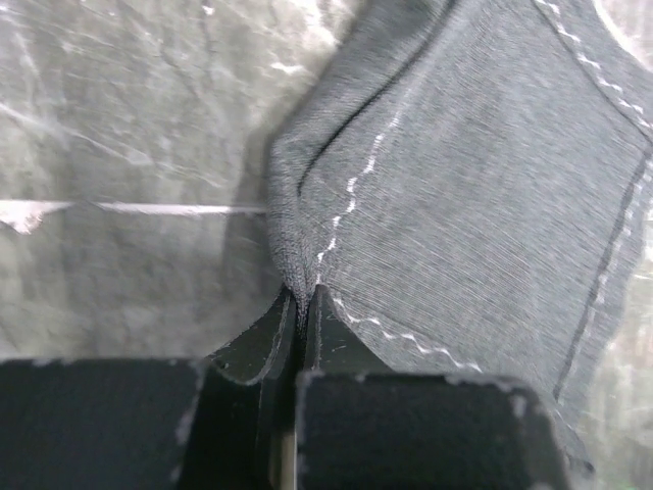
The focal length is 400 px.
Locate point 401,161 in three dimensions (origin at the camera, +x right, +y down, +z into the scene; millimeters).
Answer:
(33, -37, 173)

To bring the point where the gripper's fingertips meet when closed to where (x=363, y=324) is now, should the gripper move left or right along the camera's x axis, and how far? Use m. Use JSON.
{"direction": "right", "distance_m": 0.023}

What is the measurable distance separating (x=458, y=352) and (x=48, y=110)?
7.70 inches

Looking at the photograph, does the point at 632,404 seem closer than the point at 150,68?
No

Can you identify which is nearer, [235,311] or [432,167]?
[235,311]

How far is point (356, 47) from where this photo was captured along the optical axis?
0.518ft

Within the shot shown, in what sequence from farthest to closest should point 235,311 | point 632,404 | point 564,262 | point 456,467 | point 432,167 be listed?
point 632,404
point 564,262
point 432,167
point 235,311
point 456,467

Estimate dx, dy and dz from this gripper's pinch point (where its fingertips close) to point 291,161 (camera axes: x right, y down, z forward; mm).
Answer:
(-7, -50, 1)

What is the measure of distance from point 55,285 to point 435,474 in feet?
0.445

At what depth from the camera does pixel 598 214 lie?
0.781 feet

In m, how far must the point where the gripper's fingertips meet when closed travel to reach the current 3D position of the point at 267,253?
0.023

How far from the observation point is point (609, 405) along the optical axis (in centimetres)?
28.0

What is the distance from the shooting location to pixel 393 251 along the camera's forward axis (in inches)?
6.96

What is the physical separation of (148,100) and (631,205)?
0.279 m

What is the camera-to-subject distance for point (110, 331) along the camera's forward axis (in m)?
0.135

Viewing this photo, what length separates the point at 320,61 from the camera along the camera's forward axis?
15.6 cm

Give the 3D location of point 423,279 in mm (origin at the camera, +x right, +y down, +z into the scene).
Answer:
(46, 15, 186)

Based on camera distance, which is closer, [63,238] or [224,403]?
[224,403]

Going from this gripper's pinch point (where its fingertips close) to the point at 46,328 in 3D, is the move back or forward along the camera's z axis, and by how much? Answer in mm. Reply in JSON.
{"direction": "back", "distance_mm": 23}

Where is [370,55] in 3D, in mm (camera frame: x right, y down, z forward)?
(18, -76, 158)

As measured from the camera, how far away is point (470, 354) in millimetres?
204

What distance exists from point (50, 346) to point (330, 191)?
11.0cm

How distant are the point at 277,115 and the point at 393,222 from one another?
6.6 centimetres

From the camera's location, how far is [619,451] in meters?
0.294

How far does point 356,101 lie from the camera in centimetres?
15.8

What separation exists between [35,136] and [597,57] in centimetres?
26.8

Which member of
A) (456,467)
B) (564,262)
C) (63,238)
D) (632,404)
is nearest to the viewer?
(456,467)
